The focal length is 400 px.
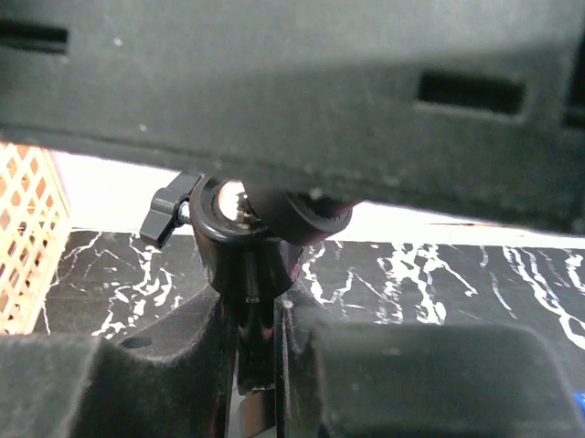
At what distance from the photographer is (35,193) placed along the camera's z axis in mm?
318

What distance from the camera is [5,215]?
274mm

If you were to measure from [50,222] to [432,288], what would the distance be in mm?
361

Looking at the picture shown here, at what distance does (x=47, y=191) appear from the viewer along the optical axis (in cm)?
33.7

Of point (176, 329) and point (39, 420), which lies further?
point (176, 329)

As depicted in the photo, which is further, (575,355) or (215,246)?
(575,355)

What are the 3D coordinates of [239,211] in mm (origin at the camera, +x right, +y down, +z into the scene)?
(-12, -2, 90)

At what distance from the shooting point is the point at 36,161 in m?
0.317

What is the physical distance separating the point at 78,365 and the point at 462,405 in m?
0.031

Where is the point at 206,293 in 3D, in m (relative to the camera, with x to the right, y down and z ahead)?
(-0.023, 0.020, 0.105)

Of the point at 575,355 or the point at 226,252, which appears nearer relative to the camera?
the point at 226,252

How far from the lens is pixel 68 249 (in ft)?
1.202

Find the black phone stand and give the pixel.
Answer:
[253,219]

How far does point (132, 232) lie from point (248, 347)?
31.7 cm

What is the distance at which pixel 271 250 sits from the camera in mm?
91

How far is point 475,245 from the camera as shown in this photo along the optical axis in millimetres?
437

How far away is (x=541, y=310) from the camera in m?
0.384
